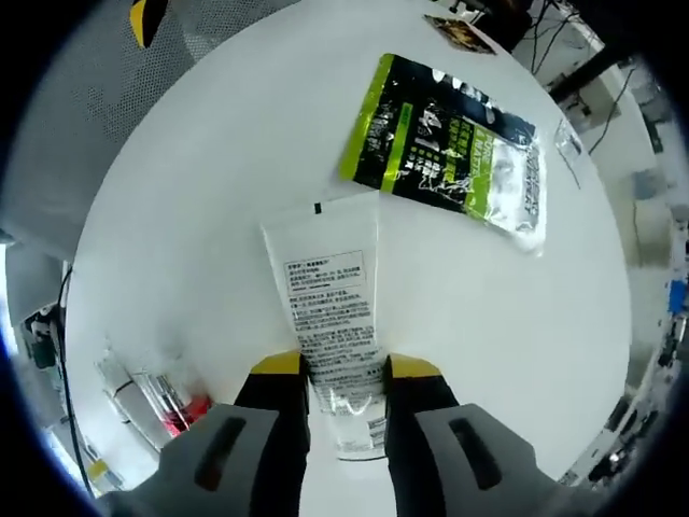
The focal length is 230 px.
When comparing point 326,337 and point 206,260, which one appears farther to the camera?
point 206,260

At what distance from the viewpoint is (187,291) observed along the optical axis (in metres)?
0.120

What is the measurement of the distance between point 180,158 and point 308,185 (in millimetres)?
102

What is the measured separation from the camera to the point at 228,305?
0.397 ft

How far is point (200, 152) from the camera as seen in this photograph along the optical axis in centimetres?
12.1

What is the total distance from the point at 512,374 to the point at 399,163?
178mm

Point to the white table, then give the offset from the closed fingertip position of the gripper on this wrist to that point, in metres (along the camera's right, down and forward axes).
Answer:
(194, 163), offset (-0.115, -0.117, -0.007)

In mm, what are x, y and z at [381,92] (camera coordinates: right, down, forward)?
(24, -108, 123)

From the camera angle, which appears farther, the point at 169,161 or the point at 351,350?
the point at 169,161

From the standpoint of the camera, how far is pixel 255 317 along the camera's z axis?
0.398ft

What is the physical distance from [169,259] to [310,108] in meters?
0.136

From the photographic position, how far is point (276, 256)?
0.103 metres

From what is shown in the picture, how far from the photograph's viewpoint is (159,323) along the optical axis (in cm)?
11.9

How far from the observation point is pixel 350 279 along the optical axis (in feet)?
0.332

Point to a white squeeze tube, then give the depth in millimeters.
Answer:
[326, 312], 100 millimeters

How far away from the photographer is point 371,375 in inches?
3.80

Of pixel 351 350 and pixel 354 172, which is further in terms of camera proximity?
pixel 354 172

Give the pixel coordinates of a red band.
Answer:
(167, 396)

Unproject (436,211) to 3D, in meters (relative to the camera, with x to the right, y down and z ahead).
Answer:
(0.052, -0.025, 0.123)
